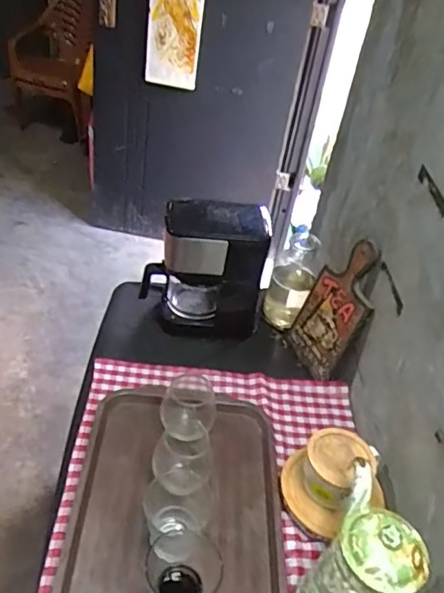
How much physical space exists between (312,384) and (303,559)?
34.0 cm

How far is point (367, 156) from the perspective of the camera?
1.07 m

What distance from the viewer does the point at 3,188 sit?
7.692 feet

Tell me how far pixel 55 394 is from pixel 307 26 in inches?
60.58

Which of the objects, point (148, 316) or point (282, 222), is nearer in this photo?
point (148, 316)

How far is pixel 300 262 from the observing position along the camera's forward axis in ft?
3.83

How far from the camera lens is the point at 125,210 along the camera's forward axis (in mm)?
2388

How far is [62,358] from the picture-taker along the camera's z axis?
73.74 inches

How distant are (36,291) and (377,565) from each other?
5.757 feet

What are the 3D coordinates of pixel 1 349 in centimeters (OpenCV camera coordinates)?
(-76.5, 18.4, 185.4)

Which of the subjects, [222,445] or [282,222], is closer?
[222,445]

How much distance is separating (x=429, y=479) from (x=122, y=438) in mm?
462

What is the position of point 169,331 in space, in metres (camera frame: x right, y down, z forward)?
(-0.107, 0.071, 1.098)

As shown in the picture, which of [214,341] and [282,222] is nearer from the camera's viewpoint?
[214,341]

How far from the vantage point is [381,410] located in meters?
0.89

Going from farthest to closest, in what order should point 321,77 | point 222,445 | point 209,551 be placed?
point 321,77 > point 222,445 > point 209,551

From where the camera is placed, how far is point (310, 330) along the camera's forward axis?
3.536ft

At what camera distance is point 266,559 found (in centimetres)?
78.9

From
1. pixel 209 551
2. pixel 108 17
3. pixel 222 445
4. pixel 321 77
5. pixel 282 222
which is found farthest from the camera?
pixel 282 222

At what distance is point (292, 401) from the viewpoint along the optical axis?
1.02 metres

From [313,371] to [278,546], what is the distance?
352 mm

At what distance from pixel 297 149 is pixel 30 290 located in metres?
1.22

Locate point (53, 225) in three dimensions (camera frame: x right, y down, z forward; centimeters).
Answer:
(-74.1, -31.5, 234.6)
